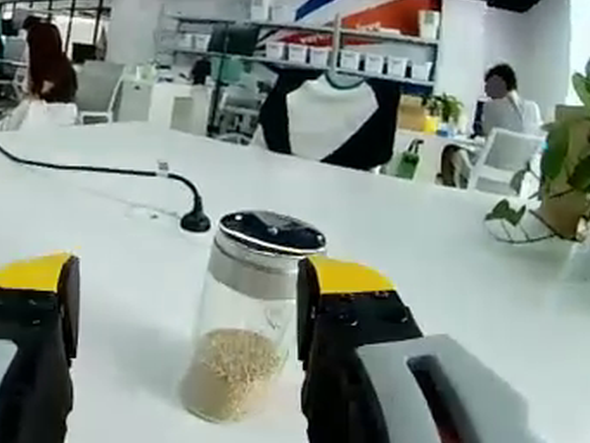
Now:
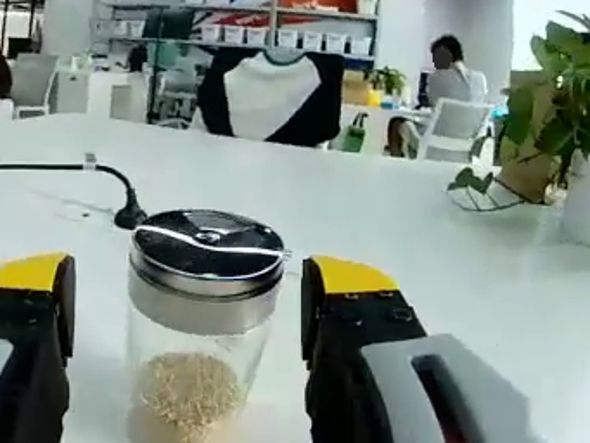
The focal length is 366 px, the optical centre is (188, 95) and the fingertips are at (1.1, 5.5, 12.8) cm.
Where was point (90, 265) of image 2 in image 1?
[158, 261]
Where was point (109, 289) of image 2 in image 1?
[175, 282]
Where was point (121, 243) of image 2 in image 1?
[188, 242]
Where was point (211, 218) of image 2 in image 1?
[273, 218]
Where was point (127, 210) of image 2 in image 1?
[192, 214]
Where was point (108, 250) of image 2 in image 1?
[174, 248]
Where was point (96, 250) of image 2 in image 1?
[162, 248]
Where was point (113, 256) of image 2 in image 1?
[178, 254]
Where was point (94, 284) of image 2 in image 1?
[158, 279]
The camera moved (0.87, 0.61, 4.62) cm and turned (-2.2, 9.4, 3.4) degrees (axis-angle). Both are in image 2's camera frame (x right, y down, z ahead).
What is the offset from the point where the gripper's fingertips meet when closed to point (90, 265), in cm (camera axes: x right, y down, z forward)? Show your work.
Match in image 1: (158, 261)
Lens distortion: too large to triangulate
Estimated depth ≈ 28.6 cm
Right of the camera ≈ -8.5 cm
Down from the camera ≈ 14.8 cm
From the fingertips = (right, down, depth) - fingertips = (-8.5, 14.8, 28.6) - (1.1, 5.5, 12.8) = (-9.6, 9.3, 15.8) cm
Between the fingers? no
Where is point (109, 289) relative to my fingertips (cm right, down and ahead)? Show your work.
Match in image 1: (175, 282)
Lens distortion: too large to triangulate
Estimated depth ≈ 25.4 cm
Right of the camera ≈ -6.2 cm
Down from the camera ≈ 15.3 cm
From the fingertips = (right, down, depth) - fingertips = (-6.2, 15.3, 25.4) - (1.1, 5.5, 12.8) = (-7.3, 9.8, 12.6) cm
Between the fingers? no
